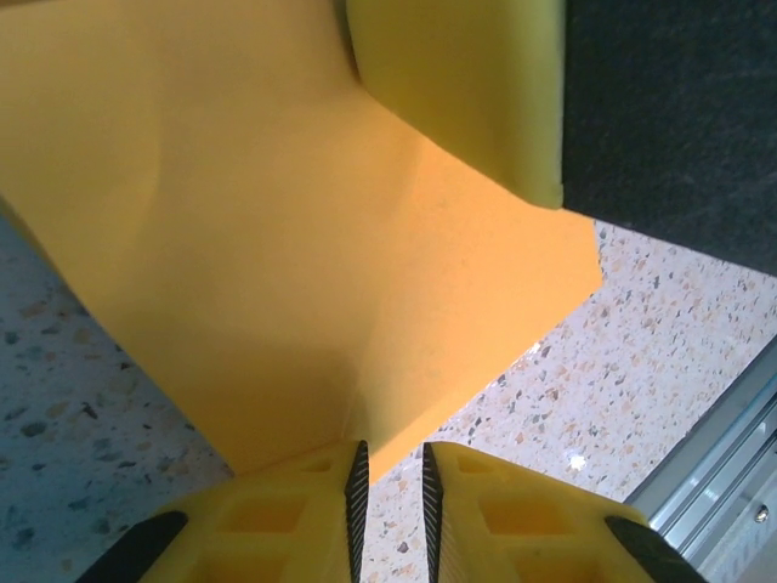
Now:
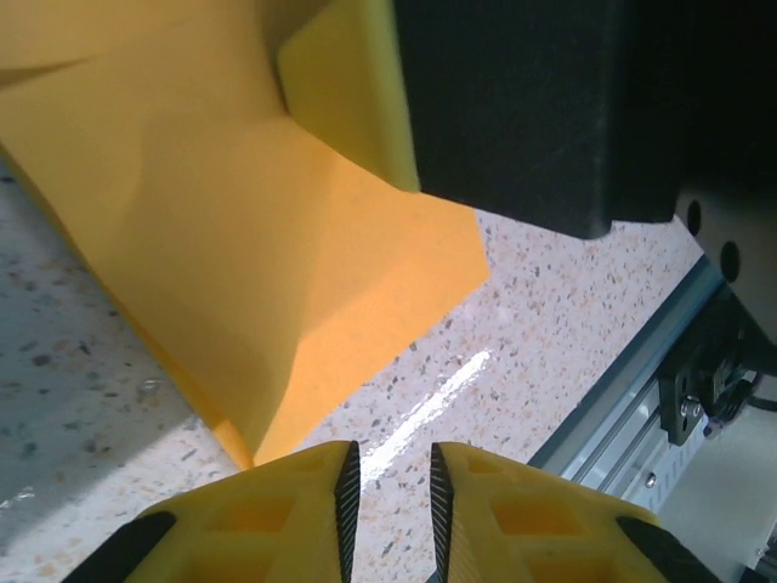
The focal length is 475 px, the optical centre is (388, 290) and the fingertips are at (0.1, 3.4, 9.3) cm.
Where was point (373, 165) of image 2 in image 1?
[487, 166]
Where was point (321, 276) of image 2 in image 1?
[390, 300]
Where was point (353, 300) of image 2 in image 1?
[431, 329]
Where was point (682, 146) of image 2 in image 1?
out of view
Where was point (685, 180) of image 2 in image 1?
out of view
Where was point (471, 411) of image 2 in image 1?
[565, 450]
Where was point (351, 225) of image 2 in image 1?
[432, 233]
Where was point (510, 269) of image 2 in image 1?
[625, 280]
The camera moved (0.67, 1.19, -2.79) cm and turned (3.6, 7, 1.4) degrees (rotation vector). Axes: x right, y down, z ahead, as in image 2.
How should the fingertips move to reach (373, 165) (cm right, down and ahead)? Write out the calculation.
Match in image 1: (487, 166)
Lens distortion: small
With the camera's turn undone = (487, 166) rotated by (-3.6, -7, -1.4) degrees = (424, 198)
Disparity in x = 424 − 373 = 51 px
Pixels from centre = 424 − 388 = 36 px
Depth = (focal length × move right − pixels from centre × move ahead) / disparity = (475 × 0.67 − 36 × (-2.79)) / 51 = (318.25 − (-100.44)) / 51 = 418.69 / 51 = 8.2 cm
Right of the camera = (x − centre x) × depth / focal length = (373 − 388) × 8.2 / 475 = -0.3 cm
Down from the camera = (y − centre y) × depth / focal length = (165 − 290) × 8.2 / 475 = -2.2 cm
From the fingertips = (right, down, depth) − fingertips = (-0.3, -2.2, 8.2) − (0.1, 3.4, 9.3) = (-0.4, -5.6, -1.1) cm
Between the fingers? no
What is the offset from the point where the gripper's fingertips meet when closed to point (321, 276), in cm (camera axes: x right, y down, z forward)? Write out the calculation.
Match in image 1: (390, 300)
Lens distortion: small
With the camera's turn undone = (390, 300) rotated by (-3.6, -7, -1.4) degrees = (332, 331)
Disparity in y = 331 − 276 = 55 px
Pixels from centre = 331 − 290 = 41 px
Depth = (focal length × move down − pixels from centre × move ahead) / disparity = (475 × 1.19 − 41 × (-2.79)) / 55 = (565.25 − (-114.39)) / 55 = 679.64 / 55 = 12.4 cm
Right of the camera = (x − centre x) × depth / focal length = (321 − 388) × 12.4 / 475 = -1.7 cm
Down from the camera = (y − centre y) × depth / focal length = (276 − 290) × 12.4 / 475 = -0.4 cm
From the fingertips = (right, down, depth) − fingertips = (-1.7, -0.4, 12.4) − (0.1, 3.4, 9.3) = (-1.8, -3.8, 3.1) cm
Between the fingers? no
